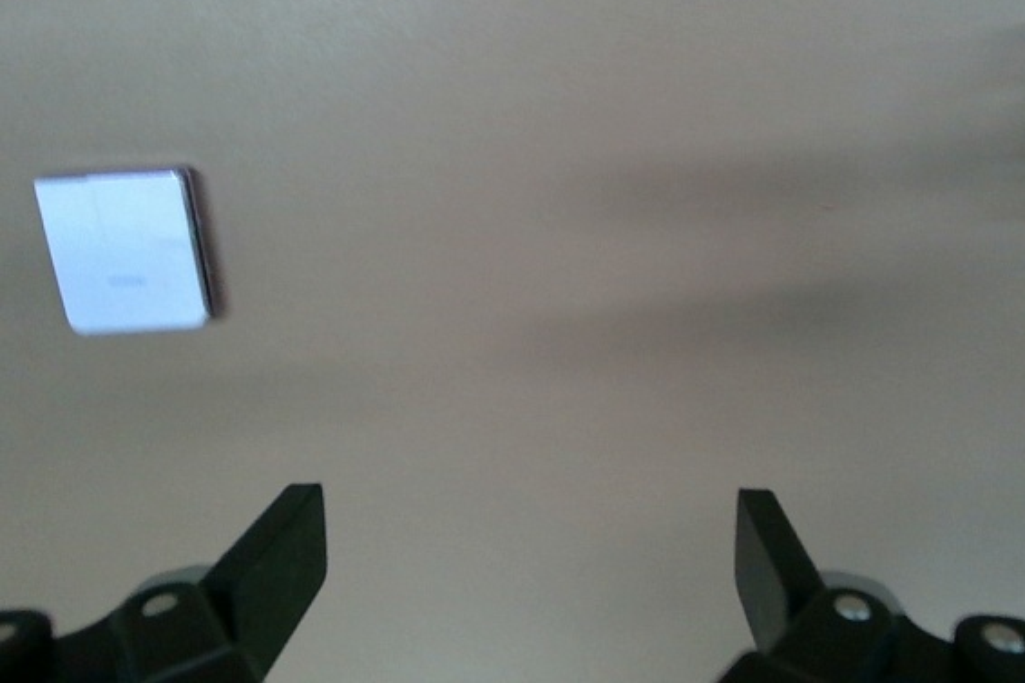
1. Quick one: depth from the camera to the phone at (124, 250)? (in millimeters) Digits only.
377
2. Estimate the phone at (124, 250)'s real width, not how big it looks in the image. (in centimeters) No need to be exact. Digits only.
8
